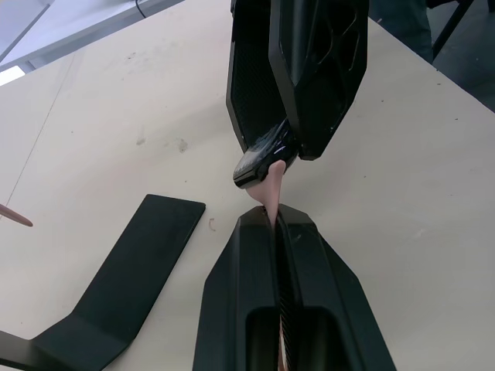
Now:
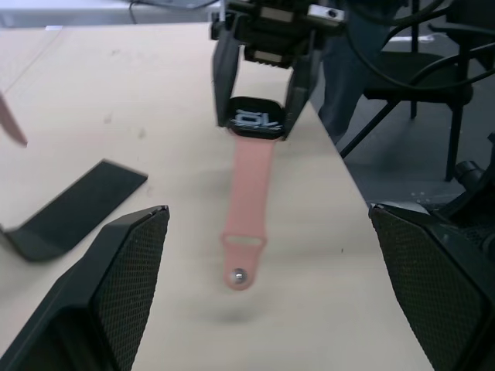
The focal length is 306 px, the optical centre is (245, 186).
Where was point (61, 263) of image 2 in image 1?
[129, 360]
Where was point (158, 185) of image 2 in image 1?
[220, 211]
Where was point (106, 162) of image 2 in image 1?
[151, 196]
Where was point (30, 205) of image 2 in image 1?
[81, 277]
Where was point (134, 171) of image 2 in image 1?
[188, 200]
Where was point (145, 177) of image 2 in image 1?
[203, 205]
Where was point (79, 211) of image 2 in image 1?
[134, 277]
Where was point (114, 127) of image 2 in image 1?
[150, 148]
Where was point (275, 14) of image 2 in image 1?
out of view
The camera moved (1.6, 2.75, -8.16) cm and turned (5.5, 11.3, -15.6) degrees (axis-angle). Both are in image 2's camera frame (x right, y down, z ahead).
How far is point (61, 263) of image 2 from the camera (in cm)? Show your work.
Match in image 1: (129, 360)
Lens distortion: small
Without the rotation = (129, 360) rotated by (-5.5, -11.3, 15.6) degrees = (-14, 371)
Parallax in y = 371 - 263 = 108 px
Pixels from centre = 371 - 186 = 185 px
Depth = (focal length * move down - pixels from centre * move ahead) / parallax = (306 * 2.75 - 185 * (-8.16)) / 108 = (841.5 - (-1509.6)) / 108 = 2351.1 / 108 = 21.8 cm
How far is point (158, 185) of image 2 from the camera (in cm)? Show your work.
Match in image 1: (220, 211)
Lens distortion: small
Without the rotation = (220, 211) rotated by (-5.5, -11.3, 15.6) degrees = (147, 226)
Parallax in y = 226 - 185 = 41 px
Pixels from centre = 226 - 186 = 40 px
Depth = (focal length * move down - pixels from centre * move ahead) / parallax = (306 * 2.75 - 40 * (-8.16)) / 41 = (841.5 - (-326.4)) / 41 = 1167.9 / 41 = 28.5 cm
